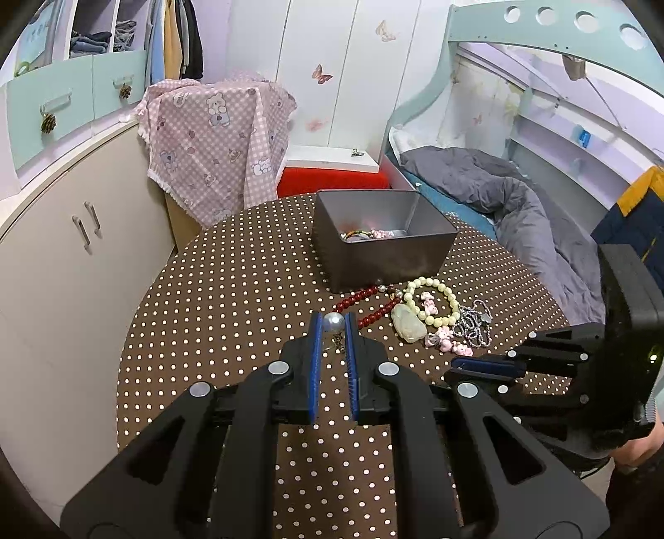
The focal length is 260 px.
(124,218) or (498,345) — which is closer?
(498,345)

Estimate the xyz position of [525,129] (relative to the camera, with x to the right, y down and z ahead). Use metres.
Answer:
(1.588, -1.052, 1.473)

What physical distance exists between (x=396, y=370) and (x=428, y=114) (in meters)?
1.893

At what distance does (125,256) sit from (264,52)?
132.6cm

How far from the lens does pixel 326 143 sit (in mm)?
1604

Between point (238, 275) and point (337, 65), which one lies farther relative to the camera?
point (337, 65)

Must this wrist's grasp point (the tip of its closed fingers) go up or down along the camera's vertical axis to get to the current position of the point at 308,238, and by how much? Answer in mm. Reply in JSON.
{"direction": "up", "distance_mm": 58}

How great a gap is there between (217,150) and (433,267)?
0.873 metres

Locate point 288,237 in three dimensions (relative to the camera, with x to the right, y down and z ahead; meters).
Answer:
(-0.056, -0.024, 0.316)

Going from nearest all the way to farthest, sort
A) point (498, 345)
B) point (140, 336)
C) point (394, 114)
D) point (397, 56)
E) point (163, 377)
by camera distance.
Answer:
1. point (163, 377)
2. point (140, 336)
3. point (498, 345)
4. point (397, 56)
5. point (394, 114)

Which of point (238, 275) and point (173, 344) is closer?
point (173, 344)

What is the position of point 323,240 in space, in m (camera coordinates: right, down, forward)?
(-0.010, -0.017, 0.268)

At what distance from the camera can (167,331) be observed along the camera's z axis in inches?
7.47

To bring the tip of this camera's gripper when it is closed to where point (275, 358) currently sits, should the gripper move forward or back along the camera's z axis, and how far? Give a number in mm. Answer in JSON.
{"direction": "forward", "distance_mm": 64}

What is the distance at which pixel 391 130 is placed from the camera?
1.538m

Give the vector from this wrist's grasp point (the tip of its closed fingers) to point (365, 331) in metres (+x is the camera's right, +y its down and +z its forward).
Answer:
(0.030, 0.035, 0.099)

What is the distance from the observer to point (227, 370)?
0.585 ft

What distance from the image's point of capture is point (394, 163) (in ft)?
4.959

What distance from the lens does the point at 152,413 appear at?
0.431ft

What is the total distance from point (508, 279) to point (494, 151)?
79.59 inches

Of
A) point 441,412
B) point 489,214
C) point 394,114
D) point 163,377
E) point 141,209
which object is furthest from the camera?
point 394,114

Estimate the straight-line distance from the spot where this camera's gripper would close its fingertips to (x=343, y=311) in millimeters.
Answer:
115

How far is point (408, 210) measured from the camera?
0.336m

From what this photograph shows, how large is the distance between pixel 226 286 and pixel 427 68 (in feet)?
5.985

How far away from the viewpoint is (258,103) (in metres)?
0.753

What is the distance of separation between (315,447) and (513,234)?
99.5 cm

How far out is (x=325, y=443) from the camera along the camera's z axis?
14.7 cm
